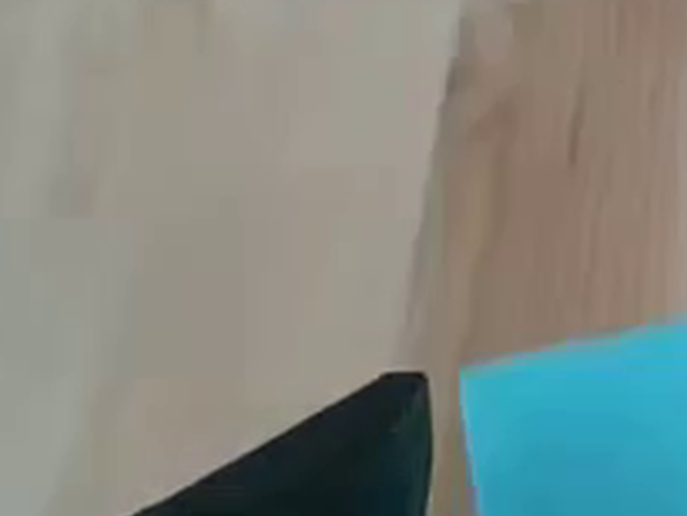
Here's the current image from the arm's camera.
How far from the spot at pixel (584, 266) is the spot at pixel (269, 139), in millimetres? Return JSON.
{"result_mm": 57}

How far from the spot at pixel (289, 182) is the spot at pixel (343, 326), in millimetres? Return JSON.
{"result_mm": 27}

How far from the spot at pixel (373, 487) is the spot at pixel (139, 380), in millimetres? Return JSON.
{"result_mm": 85}

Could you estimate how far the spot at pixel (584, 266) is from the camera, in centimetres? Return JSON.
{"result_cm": 15.8}

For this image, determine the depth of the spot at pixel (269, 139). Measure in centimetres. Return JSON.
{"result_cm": 18.3}

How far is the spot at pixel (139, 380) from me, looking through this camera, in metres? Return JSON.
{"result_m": 0.170}

